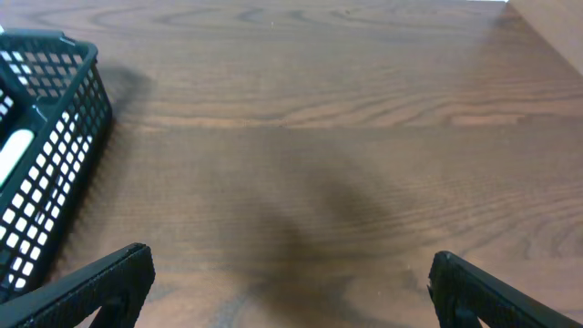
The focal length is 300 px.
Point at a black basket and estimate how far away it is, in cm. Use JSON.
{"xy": [64, 121], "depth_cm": 26.0}
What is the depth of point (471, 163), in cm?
35.6
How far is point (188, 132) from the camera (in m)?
0.354
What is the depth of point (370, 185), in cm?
32.8
